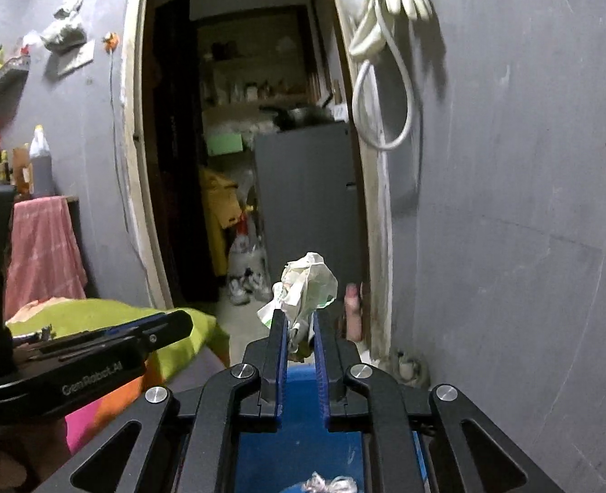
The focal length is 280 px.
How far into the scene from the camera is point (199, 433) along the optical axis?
2.08 inches

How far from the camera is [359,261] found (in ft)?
3.954

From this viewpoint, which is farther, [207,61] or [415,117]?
[207,61]

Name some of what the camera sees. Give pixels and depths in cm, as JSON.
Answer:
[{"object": "blue bin", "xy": [298, 441], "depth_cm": 36.9}]

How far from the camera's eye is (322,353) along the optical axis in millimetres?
92

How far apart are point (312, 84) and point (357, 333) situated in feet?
5.475

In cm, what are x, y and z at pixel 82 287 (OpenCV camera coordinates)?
(-66.3, 12.5, 64.1)

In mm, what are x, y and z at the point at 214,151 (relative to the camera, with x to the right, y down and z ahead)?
(-594, -644, 1751)

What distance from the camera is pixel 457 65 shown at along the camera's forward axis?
0.431 meters

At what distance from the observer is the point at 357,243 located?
1189 mm

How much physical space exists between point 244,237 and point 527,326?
152.3cm

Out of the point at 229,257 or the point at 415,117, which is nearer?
the point at 415,117

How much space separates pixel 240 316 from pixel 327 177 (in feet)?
2.645

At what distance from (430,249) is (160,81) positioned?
5.342ft

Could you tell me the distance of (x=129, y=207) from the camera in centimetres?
71.2

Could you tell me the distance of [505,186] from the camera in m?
0.400

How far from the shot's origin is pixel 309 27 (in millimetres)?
1619

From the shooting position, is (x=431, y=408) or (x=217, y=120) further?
(x=217, y=120)
